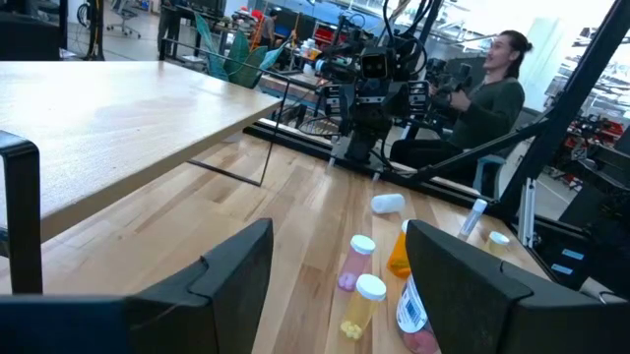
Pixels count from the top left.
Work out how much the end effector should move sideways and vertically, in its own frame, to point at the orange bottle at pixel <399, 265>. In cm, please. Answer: right 9.7cm, down 19.4cm
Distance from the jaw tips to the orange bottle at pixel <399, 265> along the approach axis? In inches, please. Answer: around 10.2in
